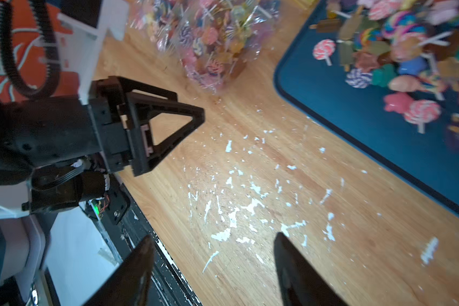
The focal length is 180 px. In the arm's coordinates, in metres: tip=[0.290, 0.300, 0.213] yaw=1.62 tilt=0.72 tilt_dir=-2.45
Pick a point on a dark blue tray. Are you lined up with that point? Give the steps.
Dark blue tray: pixel (319, 90)
Going straight down, the gripper lands at: (278, 188)
Offset right in the picture ≈ 0.057 m
Offset up in the picture ≈ 0.127 m
Picture right, in the arm's axes = (cos(yaw), sin(yaw)) = (cos(1.62), sin(1.62)) = (-0.049, 0.999)
Picture up, in the arm's axes = (-sin(yaw), cos(yaw)) = (-0.999, -0.049)
Move = offset right × picture right + offset up × picture up = 0.057 × (-0.049, 0.999) + 0.127 × (-0.999, -0.049) = (-0.130, 0.051) m
Goal = tip + move = (0.290, 0.300) + (-0.130, 0.051) = (0.160, 0.351) m
Length of the move = √((-0.130)² + 0.051²) = 0.140 m
Lined up (within 0.02 m)? 0.140 ≥ 0.02, so no
